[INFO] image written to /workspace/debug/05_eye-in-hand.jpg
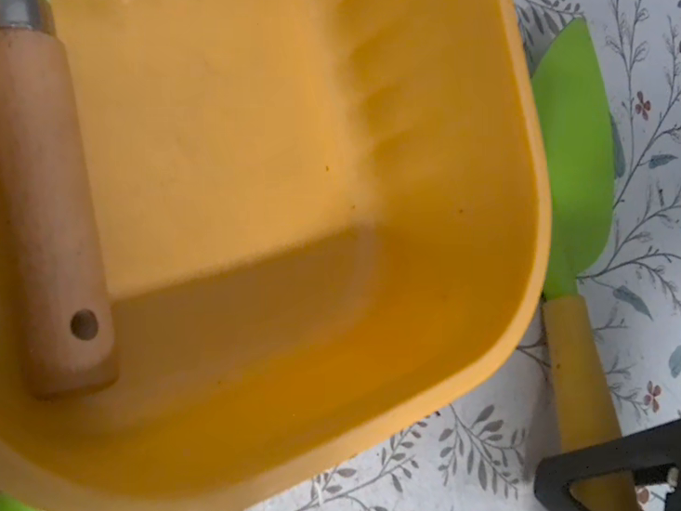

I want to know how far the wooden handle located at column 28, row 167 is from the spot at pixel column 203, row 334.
0.065 m
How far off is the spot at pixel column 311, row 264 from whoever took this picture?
0.207 m
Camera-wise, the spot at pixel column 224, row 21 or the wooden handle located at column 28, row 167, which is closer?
the wooden handle located at column 28, row 167
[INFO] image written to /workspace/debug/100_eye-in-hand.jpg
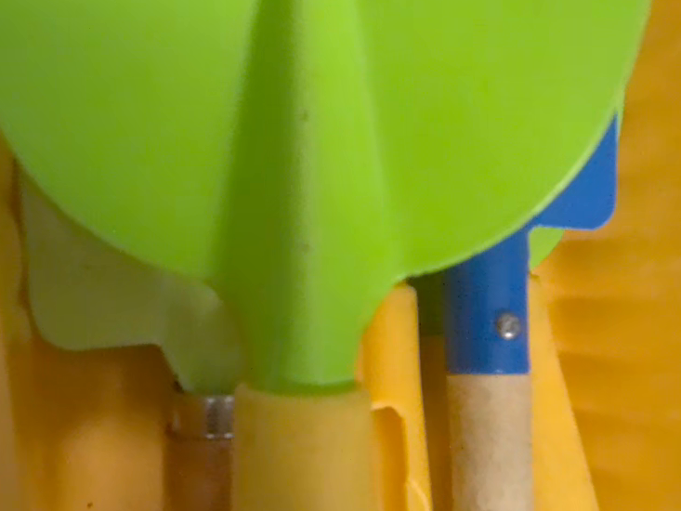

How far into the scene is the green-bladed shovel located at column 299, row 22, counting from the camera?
0.071 m
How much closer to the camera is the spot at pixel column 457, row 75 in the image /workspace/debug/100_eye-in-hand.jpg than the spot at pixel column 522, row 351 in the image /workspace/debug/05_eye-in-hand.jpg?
0.187 m
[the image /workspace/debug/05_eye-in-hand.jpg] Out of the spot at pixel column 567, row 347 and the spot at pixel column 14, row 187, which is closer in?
the spot at pixel column 14, row 187
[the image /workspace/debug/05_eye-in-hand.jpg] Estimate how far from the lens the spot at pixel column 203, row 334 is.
0.181 m
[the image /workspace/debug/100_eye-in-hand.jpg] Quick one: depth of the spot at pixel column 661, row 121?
0.162 m
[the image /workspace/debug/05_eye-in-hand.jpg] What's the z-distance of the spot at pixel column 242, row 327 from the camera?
0.189 m
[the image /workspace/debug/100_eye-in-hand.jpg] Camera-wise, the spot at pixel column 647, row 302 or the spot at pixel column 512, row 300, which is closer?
the spot at pixel column 512, row 300
